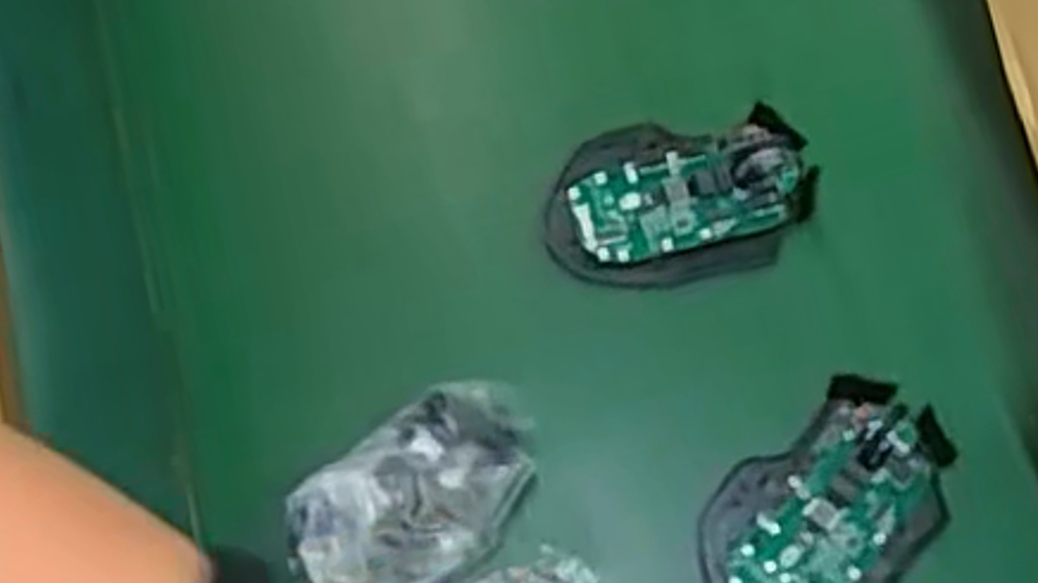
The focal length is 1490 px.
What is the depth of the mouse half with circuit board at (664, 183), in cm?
64.0
